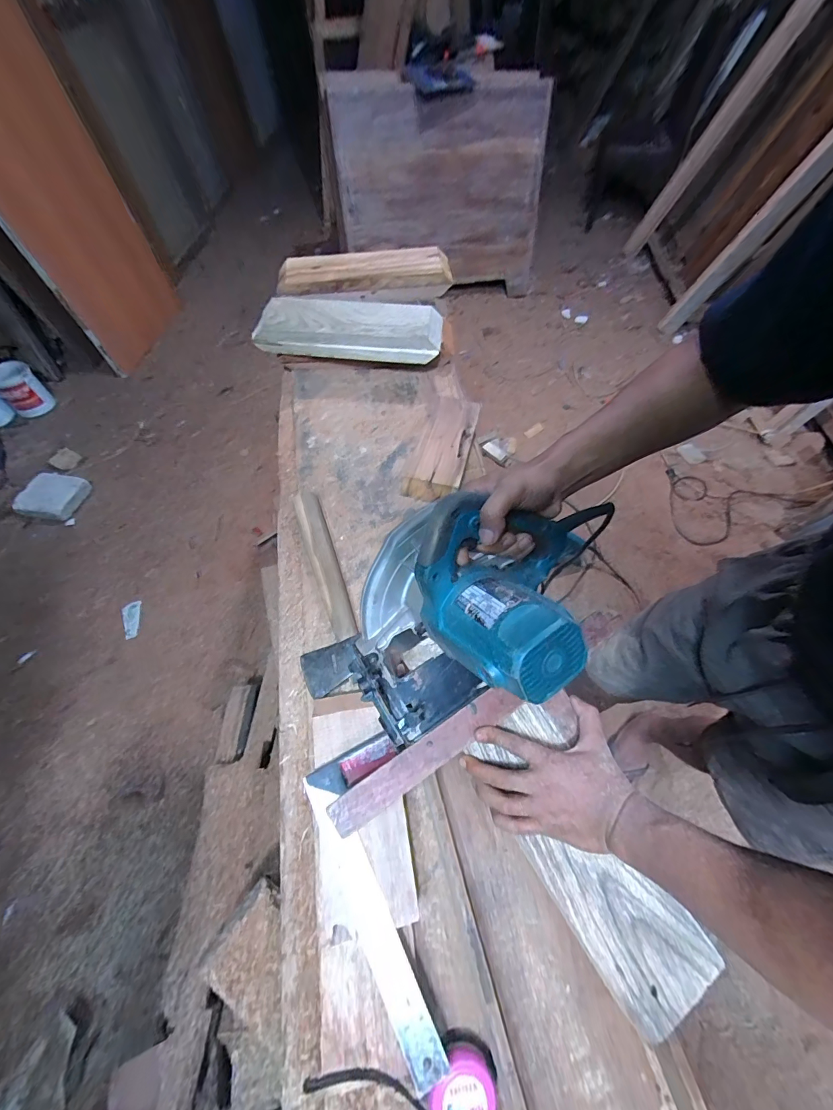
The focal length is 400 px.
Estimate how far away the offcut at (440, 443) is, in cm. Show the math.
Endpoints: (455, 398), (426, 502)
Physical span ≈ 21.7 cm
Span in pixels = √((455 - 426)² + (502 - 398)²) = 108 px
Distance from the camera = focal length · physical span / span in pixels = 400 · 21.7 / 108 = 80.4 cm
